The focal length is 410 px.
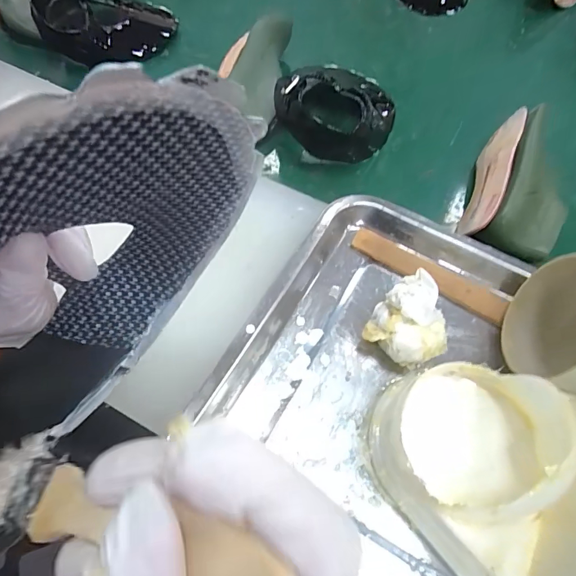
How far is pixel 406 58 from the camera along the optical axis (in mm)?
575

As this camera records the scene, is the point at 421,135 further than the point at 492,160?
Yes

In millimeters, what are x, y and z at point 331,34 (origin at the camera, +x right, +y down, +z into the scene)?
(70, -407, 656)

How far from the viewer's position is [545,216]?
0.411 metres

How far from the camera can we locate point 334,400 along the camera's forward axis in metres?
0.299

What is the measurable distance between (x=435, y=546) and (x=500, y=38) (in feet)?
2.136

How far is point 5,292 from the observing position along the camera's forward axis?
0.180 metres

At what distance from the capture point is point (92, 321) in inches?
8.95

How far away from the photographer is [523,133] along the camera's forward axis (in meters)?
0.412

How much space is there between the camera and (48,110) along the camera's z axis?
9.6 cm

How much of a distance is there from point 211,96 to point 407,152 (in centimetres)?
42.0

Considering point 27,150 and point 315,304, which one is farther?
point 315,304

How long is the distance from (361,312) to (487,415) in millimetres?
114

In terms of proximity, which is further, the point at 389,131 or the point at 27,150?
the point at 389,131

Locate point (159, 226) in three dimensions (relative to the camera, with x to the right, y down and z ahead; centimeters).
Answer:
(-6.2, -2.9, 19.6)

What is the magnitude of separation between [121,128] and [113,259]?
0.118 meters

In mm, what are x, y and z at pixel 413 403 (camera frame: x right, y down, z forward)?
(74, 68, 243)

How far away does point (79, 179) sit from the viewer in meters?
0.131

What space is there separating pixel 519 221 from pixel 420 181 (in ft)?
0.386

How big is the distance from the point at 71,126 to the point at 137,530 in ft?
0.315

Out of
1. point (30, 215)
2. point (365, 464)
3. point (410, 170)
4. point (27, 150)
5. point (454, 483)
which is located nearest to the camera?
point (27, 150)

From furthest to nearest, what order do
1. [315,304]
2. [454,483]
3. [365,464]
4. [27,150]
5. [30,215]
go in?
[315,304] → [365,464] → [454,483] → [30,215] → [27,150]

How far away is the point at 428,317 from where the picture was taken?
294mm
